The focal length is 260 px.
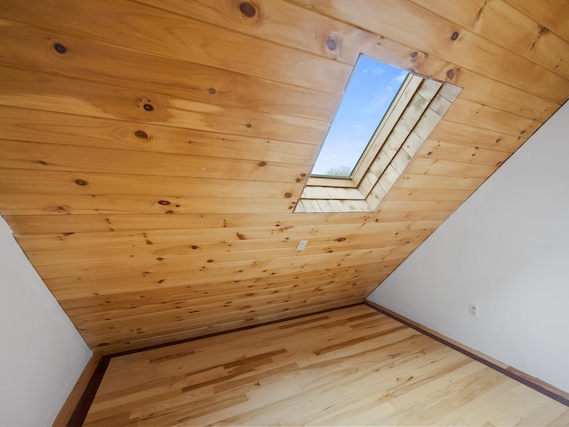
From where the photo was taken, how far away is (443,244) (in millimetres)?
2134

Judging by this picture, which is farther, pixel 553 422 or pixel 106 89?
pixel 553 422

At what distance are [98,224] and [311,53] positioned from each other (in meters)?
1.12

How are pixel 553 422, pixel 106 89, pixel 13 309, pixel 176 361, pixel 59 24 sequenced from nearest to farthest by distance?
pixel 59 24, pixel 106 89, pixel 13 309, pixel 553 422, pixel 176 361

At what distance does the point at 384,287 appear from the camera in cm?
285

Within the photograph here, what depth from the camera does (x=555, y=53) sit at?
103cm

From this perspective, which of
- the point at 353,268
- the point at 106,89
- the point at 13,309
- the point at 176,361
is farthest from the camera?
the point at 353,268

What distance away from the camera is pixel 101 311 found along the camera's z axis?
5.53ft

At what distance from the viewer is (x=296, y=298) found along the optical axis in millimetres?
2495

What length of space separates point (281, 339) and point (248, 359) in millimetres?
374

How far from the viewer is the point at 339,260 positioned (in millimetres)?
2127

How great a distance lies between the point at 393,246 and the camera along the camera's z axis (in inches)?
87.6

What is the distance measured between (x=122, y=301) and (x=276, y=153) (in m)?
1.42

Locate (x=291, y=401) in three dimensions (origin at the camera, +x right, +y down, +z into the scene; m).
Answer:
(0.05, 1.18, 1.61)

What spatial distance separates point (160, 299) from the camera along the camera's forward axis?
1.79 m

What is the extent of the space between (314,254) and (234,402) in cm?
107

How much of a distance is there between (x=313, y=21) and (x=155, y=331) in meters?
2.36

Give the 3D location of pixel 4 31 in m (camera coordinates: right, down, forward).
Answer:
(-0.67, -0.43, 0.64)

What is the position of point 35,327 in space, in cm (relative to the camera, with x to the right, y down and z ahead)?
(-120, 55, 129)

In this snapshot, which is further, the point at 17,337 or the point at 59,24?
the point at 17,337

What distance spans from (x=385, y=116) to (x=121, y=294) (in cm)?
190

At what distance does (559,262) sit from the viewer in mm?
1448
